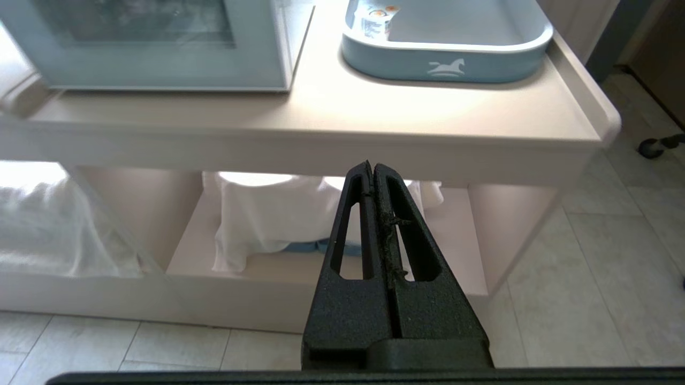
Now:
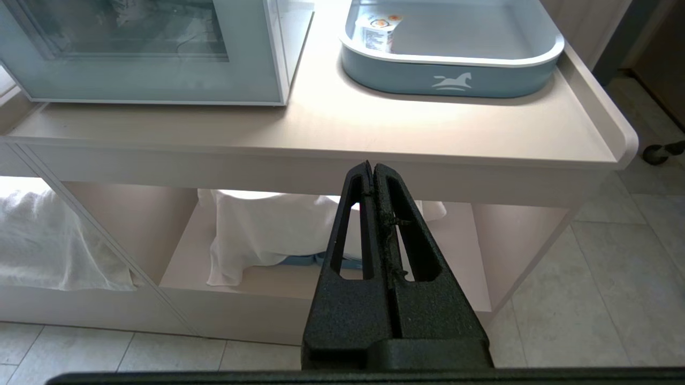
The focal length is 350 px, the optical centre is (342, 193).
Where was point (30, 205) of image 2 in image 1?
[42, 194]
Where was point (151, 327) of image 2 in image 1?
[157, 316]
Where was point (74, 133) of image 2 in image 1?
[89, 117]
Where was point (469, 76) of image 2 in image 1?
[462, 62]
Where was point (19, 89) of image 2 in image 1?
[38, 76]
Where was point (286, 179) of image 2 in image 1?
[290, 160]
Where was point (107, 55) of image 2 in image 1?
[121, 43]
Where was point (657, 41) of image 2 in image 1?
[653, 37]
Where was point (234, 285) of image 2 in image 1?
[239, 271]
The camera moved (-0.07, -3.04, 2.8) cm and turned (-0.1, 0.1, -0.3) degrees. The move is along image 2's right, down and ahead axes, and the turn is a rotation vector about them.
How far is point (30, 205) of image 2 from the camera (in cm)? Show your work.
In image 1: (42, 194)
Lens distortion: small
Corrected for the turn = (42, 194) rotated by (0.1, -0.1, 0.3) degrees = (41, 192)
Disparity in y = 192 − 205 = -13 px
Pixels from centre = 192 − 193 = -1 px
Depth = (focal length × move down − pixels from centre × move ahead) / disparity = (350 × (-3.04) − (-1) × 2.8) / (-13) = (-1064 − (-2.8)) / (-13) = -1061.2 / (-13) = 81.6 cm
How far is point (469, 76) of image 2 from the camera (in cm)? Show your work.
In image 1: (462, 62)
Lens distortion: small
Corrected for the turn = (462, 62) rotated by (0.1, -0.1, 0.3) degrees = (462, 62)
Disparity in y = 62 − 76 = -14 px
Pixels from centre = 62 − 193 = -131 px
Depth = (focal length × move down − pixels from centre × move ahead) / disparity = (350 × (-3.04) − (-131) × 2.8) / (-14) = (-1064 − (-366.8)) / (-14) = -697.2 / (-14) = 49.8 cm
